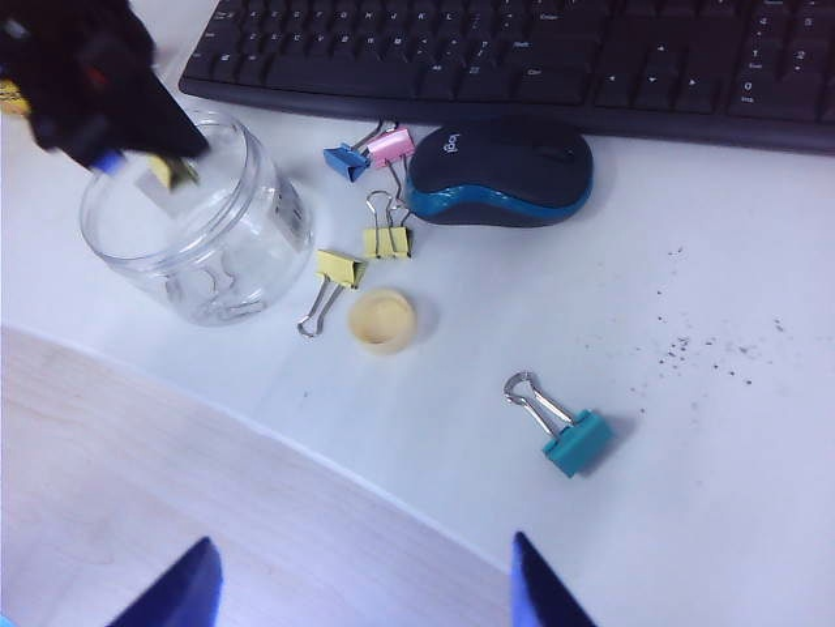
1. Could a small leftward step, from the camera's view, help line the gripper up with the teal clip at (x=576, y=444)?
No
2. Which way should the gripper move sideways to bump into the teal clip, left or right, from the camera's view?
Right
